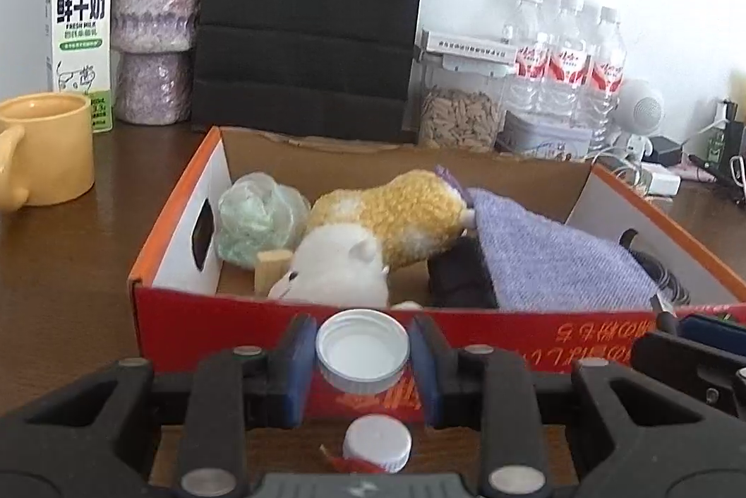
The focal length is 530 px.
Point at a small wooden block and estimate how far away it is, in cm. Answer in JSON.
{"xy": [271, 263], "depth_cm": 30.0}
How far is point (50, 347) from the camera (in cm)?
24.3
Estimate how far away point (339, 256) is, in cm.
26.9
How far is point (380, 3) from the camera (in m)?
0.569
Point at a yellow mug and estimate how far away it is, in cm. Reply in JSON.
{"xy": [40, 155], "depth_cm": 36.6}
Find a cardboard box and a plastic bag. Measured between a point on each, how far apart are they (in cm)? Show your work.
Cardboard box: at (197, 305), depth: about 19.3 cm
Plastic bag: at (263, 212), depth: about 31.8 cm
Gap in the image plane: about 3.2 cm
Depth gap = 31.8 - 19.3 = 12.5 cm
Distance = sqrt(gap in the image plane^2 + depth gap^2) = sqrt(3.2^2 + 12.5^2) = 12.9 cm
